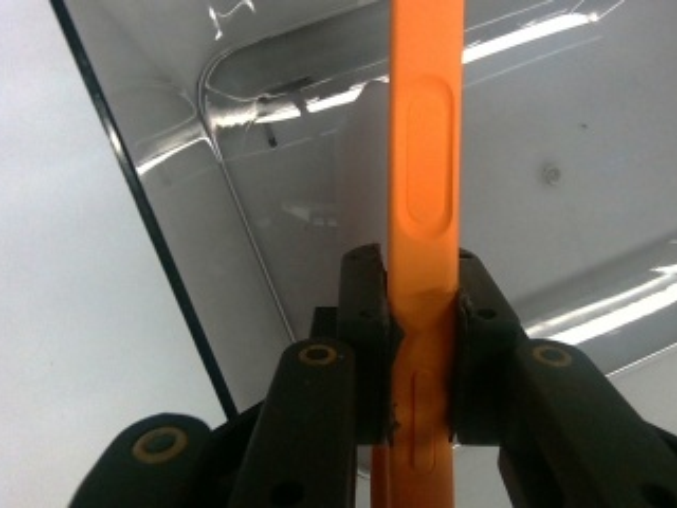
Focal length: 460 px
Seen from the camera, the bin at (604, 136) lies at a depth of 17 cm.
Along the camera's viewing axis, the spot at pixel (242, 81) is 16 cm out.
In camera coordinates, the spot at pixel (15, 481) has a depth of 17 cm.
